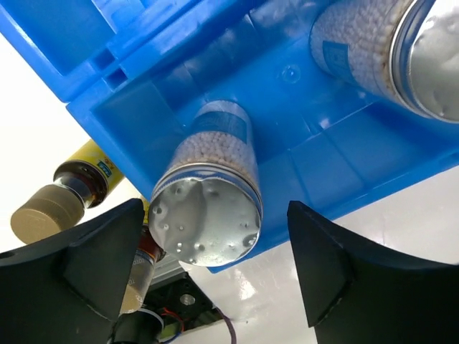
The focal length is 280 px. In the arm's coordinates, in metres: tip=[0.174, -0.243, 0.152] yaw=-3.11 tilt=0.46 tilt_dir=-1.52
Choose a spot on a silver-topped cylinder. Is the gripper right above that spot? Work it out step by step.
Silver-topped cylinder: at (206, 208)
Where the gripper would land: (214, 206)
Offset right in the picture ≈ -0.003 m
Offset up in the picture ≈ 0.006 m
Picture right, in the arm's axes = (cos(yaw), sin(yaw)) = (cos(-3.11), sin(-3.11)) = (-1.000, -0.032)
Picture up, in the arm's axes = (-sin(yaw), cos(yaw)) = (0.032, -1.000)
Move = offset right × picture right + offset up × picture up = -0.003 × (-1.000, -0.032) + 0.006 × (0.032, -1.000) = (0.003, -0.006) m
Target = tip + move = (0.174, -0.243) + (0.003, -0.006) = (0.177, -0.249) m
Length of the move = √(0.003² + (-0.006)²) = 0.007 m
Lined up (within 0.02 m)? 0.007 < 0.02, so yes
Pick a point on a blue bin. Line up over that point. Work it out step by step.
Blue bin: at (337, 148)
Where the gripper would land: (214, 206)
Offset right in the picture ≈ 0.097 m
Offset up in the picture ≈ 0.000 m
Picture right, in the arm's axes = (cos(yaw), sin(yaw)) = (cos(-3.11), sin(-3.11)) = (-1.000, -0.032)
Picture up, in the arm's axes = (-sin(yaw), cos(yaw)) = (0.032, -1.000)
Move = offset right × picture right + offset up × picture up = 0.097 × (-1.000, -0.032) + 0.000 × (0.032, -1.000) = (-0.097, -0.003) m
Target = tip + move = (0.174, -0.243) + (-0.097, -0.003) = (0.077, -0.246) m
Length of the move = √((-0.097)² + (-0.003)²) = 0.097 m
Lined up before the move (within 0.02 m)? 0.097 ≥ 0.02, so no
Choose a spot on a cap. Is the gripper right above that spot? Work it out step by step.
Cap: at (54, 209)
Where the gripper would land: (214, 206)
Offset right in the picture ≈ -0.087 m
Offset up in the picture ≈ -0.003 m
Picture right, in the arm's axes = (cos(yaw), sin(yaw)) = (cos(-3.11), sin(-3.11)) = (-1.000, -0.032)
Picture up, in the arm's axes = (-sin(yaw), cos(yaw)) = (0.032, -1.000)
Move = offset right × picture right + offset up × picture up = -0.087 × (-1.000, -0.032) + (-0.003) × (0.032, -1.000) = (0.087, 0.006) m
Target = tip + move = (0.174, -0.243) + (0.087, 0.006) = (0.261, -0.237) m
Length of the move = √(0.087² + 0.006²) = 0.087 m
Lined up (within 0.02 m)? 0.087 ≥ 0.02, so no
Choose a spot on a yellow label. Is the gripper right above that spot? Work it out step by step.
Yellow label: at (90, 153)
Where the gripper would land: (214, 206)
Offset right in the picture ≈ -0.091 m
Offset up in the picture ≈ 0.009 m
Picture right, in the arm's axes = (cos(yaw), sin(yaw)) = (cos(-3.11), sin(-3.11)) = (-1.000, -0.032)
Picture up, in the arm's axes = (-sin(yaw), cos(yaw)) = (0.032, -1.000)
Move = offset right × picture right + offset up × picture up = -0.091 × (-1.000, -0.032) + 0.009 × (0.032, -1.000) = (0.091, -0.006) m
Target = tip + move = (0.174, -0.243) + (0.091, -0.006) = (0.265, -0.249) m
Length of the move = √(0.091² + (-0.006)²) = 0.091 m
Lined up (within 0.02 m)? 0.091 ≥ 0.02, so no
